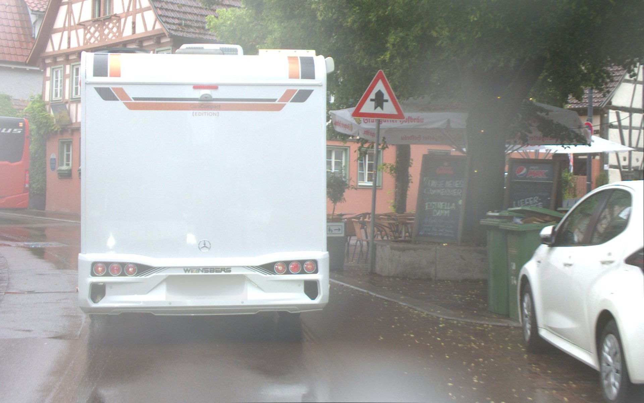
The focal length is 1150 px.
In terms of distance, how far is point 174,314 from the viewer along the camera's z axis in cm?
992

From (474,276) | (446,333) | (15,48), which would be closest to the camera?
(446,333)

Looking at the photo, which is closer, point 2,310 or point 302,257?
point 302,257

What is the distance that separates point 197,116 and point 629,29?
7.17 meters

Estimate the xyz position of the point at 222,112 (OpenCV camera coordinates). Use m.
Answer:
(-0.85, -0.73, 10.02)

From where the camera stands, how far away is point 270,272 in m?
10.0

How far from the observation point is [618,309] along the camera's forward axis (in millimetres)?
7252

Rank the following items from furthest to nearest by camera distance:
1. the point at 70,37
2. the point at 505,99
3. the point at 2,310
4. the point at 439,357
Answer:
the point at 70,37
the point at 505,99
the point at 2,310
the point at 439,357

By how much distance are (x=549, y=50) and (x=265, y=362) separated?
7043mm

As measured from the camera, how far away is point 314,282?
10083 mm

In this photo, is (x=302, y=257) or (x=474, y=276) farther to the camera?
(x=474, y=276)

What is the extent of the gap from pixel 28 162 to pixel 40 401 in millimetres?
26273

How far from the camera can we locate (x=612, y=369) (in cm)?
733

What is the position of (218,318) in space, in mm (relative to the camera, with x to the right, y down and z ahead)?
(-882, 1043, 10015)

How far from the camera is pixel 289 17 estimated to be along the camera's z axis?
22311 mm

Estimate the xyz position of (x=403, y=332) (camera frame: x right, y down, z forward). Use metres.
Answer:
(0.80, 1.29, 11.09)

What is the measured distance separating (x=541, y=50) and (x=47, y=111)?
91.5ft

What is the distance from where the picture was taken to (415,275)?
16518mm

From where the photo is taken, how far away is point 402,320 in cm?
1214

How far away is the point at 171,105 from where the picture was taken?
32.7 feet

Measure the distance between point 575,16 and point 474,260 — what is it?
3.75m

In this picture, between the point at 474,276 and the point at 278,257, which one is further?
the point at 474,276

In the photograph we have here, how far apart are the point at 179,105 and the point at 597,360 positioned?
418 centimetres
